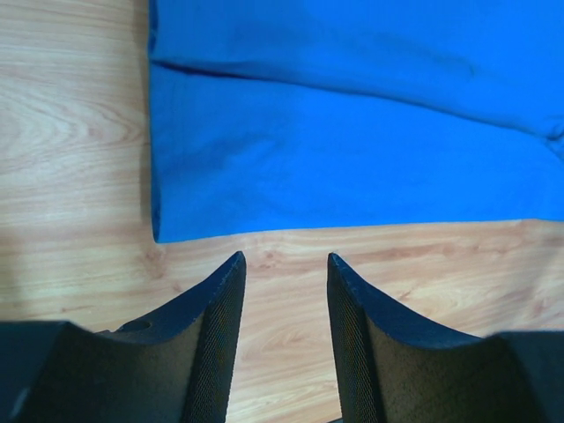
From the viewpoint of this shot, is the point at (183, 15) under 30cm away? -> Yes.
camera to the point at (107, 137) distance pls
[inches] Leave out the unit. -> 7.9
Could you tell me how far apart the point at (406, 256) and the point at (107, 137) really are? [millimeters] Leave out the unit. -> 301
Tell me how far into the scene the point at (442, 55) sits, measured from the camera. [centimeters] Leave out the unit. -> 26.6
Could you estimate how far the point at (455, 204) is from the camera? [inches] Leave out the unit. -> 13.9
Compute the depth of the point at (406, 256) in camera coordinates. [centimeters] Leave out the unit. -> 36.8
